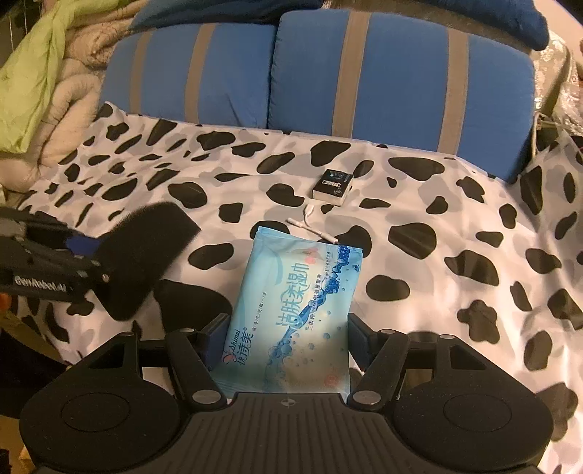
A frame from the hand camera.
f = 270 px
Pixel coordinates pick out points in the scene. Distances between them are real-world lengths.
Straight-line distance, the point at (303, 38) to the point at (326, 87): thirteen centimetres.
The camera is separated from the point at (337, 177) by forty-four centimetres.
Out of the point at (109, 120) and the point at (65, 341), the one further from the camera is the point at (109, 120).
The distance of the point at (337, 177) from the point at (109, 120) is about seventy centimetres.
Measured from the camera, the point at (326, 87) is forty-eight centimetres away.
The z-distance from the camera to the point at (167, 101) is sixty centimetres.
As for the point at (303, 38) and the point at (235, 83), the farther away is the point at (235, 83).
